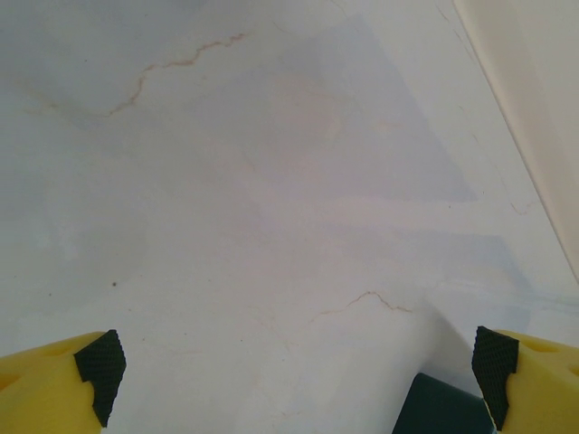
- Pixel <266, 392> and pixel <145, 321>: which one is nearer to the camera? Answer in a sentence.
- Pixel <145, 321> is in front.
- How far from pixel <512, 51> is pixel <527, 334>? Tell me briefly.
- Estimated: 0.395 m.
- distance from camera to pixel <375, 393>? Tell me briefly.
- 0.303 m or so.
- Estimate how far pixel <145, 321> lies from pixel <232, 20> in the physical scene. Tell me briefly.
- ~0.175 m
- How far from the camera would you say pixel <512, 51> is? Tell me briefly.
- 0.397 m.
